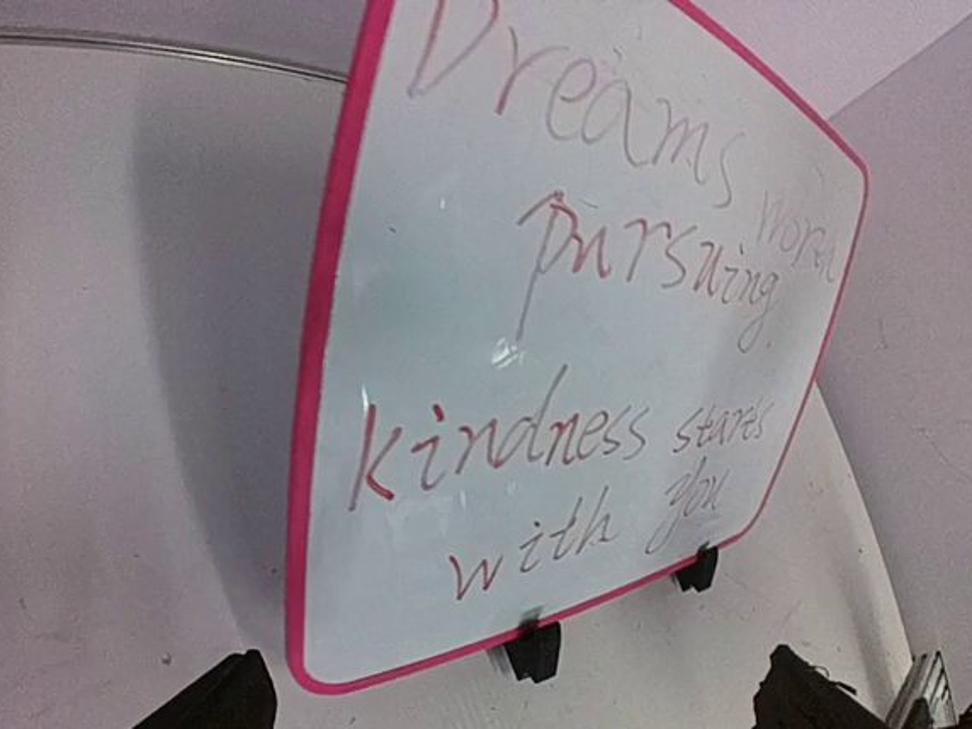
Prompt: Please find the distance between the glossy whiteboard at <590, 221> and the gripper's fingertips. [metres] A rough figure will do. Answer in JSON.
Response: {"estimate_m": 0.14}

